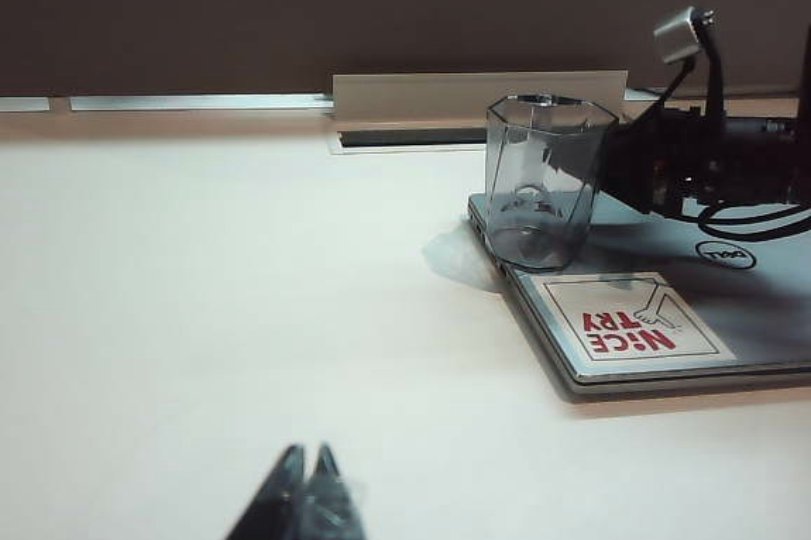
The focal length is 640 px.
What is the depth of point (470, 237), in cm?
52.1
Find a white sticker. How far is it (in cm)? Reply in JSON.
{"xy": [631, 316], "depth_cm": 39.6}
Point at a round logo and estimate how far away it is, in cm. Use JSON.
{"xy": [728, 254], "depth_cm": 46.6}
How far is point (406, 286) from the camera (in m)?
0.454
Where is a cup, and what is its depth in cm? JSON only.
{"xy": [546, 137], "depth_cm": 41.0}
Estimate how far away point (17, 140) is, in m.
0.676
